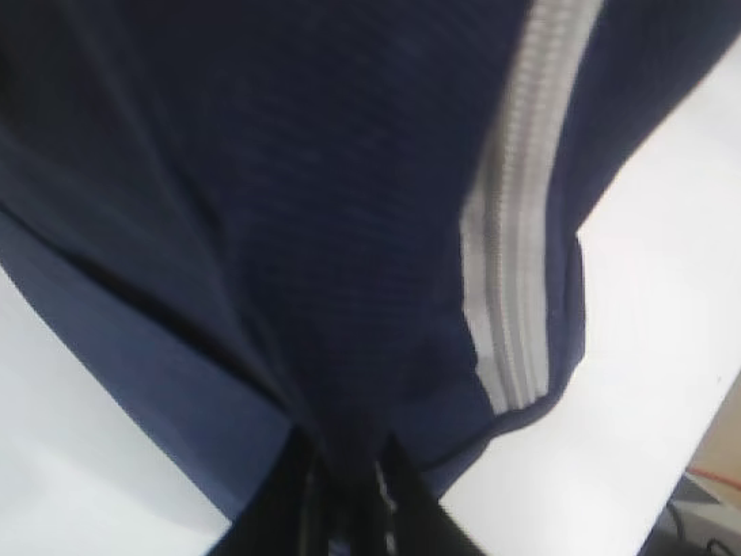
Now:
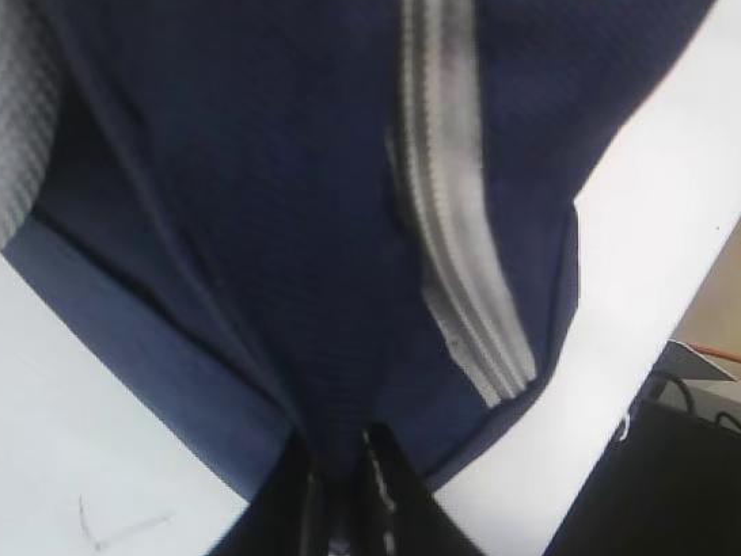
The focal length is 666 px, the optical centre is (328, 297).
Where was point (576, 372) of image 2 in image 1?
[583, 518]
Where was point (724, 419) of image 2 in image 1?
[715, 547]
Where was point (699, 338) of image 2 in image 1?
hidden
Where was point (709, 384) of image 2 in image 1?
[698, 507]
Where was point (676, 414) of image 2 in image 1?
[668, 542]
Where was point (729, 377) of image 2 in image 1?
[718, 501]
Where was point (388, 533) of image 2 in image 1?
on the gripper
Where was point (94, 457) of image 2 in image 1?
out of view
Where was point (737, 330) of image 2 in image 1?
[724, 450]
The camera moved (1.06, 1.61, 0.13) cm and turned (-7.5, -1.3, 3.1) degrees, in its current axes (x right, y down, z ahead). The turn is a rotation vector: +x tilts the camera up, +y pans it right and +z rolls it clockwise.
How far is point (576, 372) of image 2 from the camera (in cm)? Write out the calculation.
In image 1: (583, 518)
Lens distortion: small
With the camera's turn undone = (583, 518) rotated by (7.5, 1.3, -3.1) degrees = (601, 412)
Parallax in y = 412 - 372 = 40 px
Pixels from centre = 412 - 297 = 115 px
Depth = (focal length · move down - pixels from centre · move ahead) / parallax = (666 · 1.61 - 115 · 0.13) / 40 = (1072.26 - 14.95) / 40 = 1057.31 / 40 = 26.4 cm
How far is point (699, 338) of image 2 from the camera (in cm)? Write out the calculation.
In image 1: hidden, so can't triangulate
Depth ≈ 115.7 cm
